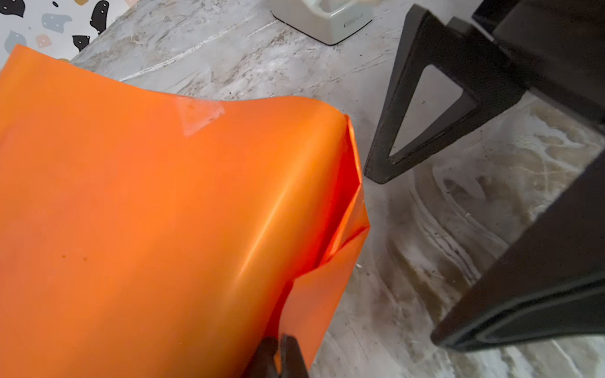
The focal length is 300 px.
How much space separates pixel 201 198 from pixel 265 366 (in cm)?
5.1

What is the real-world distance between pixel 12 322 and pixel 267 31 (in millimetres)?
302

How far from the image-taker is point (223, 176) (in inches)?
3.85

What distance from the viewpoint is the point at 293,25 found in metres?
0.30

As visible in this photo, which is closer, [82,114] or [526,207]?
[82,114]

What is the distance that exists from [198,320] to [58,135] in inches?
4.68

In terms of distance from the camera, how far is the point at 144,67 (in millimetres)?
333

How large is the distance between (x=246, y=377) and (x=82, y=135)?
0.399 feet

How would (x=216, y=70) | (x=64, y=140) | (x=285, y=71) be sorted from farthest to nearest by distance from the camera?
(x=216, y=70), (x=285, y=71), (x=64, y=140)

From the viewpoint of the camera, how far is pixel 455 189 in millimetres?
175

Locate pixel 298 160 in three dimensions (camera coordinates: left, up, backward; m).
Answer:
(0.002, 0.008, -0.089)

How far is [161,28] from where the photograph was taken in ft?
1.25

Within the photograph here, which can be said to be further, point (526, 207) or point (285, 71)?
point (285, 71)

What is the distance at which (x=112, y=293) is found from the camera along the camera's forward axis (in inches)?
3.74

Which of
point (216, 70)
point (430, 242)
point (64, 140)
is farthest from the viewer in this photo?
point (216, 70)

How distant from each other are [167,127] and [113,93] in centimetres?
4.2

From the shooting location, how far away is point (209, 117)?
113 mm

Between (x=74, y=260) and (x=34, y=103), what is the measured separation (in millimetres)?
93

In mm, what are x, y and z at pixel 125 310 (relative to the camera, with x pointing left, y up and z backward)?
(55, -35, -89)

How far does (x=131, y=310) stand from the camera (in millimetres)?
88

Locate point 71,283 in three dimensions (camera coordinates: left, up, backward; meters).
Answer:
(0.085, -0.032, -0.104)

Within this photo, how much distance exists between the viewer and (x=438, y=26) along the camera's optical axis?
0.409ft

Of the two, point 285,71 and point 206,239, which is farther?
point 285,71
